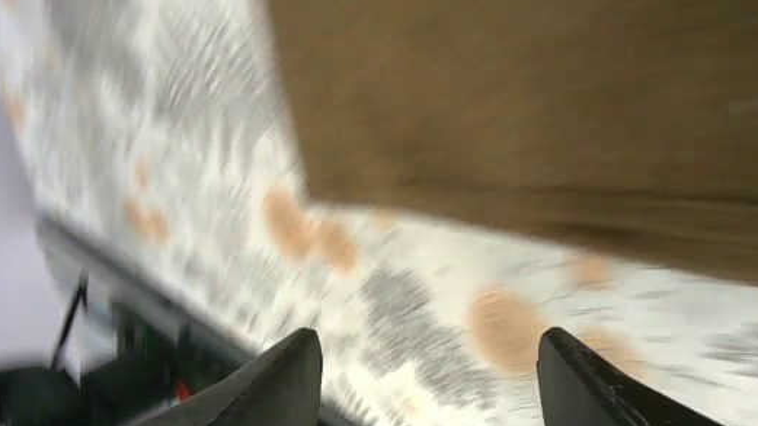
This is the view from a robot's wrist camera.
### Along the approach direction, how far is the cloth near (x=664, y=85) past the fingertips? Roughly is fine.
0.07 meters

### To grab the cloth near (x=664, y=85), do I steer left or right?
Right

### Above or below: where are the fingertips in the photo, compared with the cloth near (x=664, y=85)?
Below

